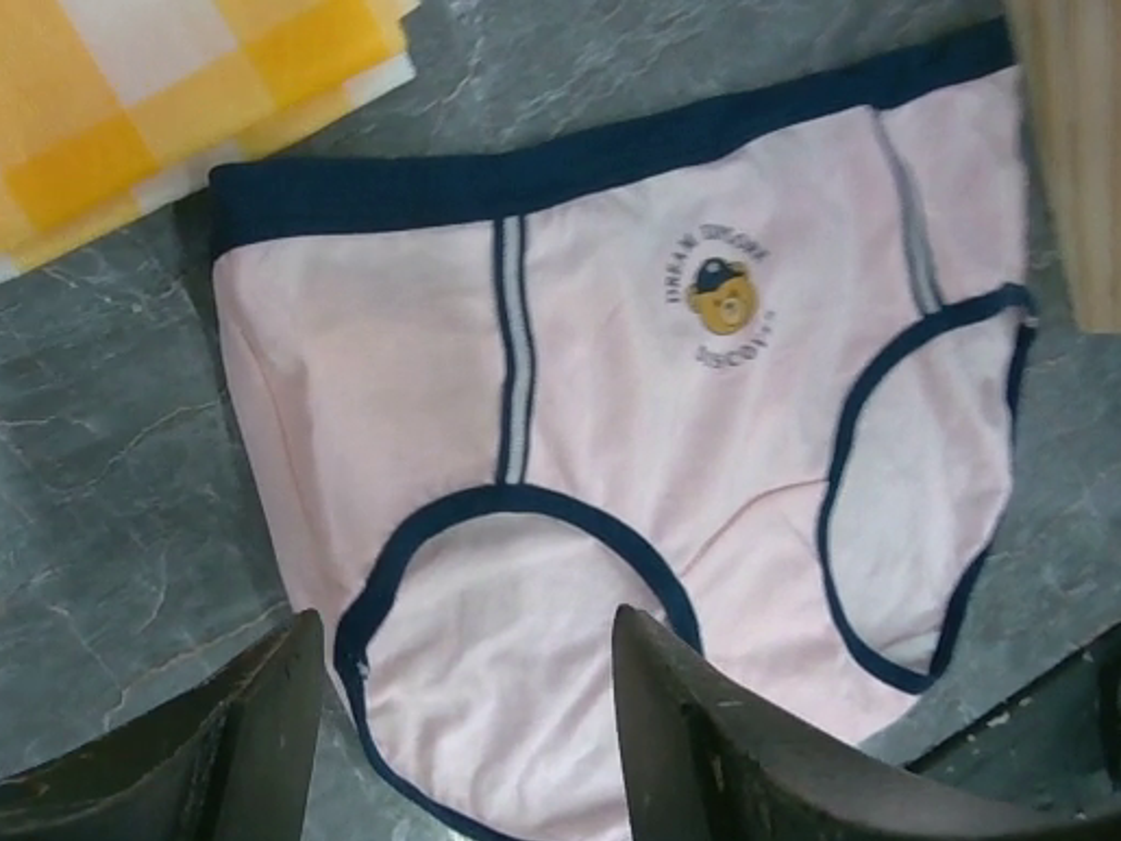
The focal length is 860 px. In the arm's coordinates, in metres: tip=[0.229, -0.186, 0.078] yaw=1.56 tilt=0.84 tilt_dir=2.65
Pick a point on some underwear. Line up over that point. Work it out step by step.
Underwear: pixel (636, 415)
Where the gripper would land: (342, 563)
Gap right in the picture ≈ 0.087 m
Gap up in the picture ≈ 0.034 m
Picture right, in the arm's axes = (cos(yaw), sin(yaw)) = (cos(1.56), sin(1.56)) = (0.011, 1.000)
Picture up, in the arm's axes = (-sin(yaw), cos(yaw)) = (-1.000, 0.011)
Move = gap right × picture right + gap up × picture up = 0.087 × (0.011, 1.000) + 0.034 × (-1.000, 0.011) = (-0.033, 0.087) m
Target = tip + move = (0.229, -0.186) + (-0.033, 0.087) = (0.196, -0.099) m
Length of the move = √((-0.033)² + 0.087²) = 0.093 m
Lined up before moving (within 0.02 m)? 0.093 ≥ 0.02, so no
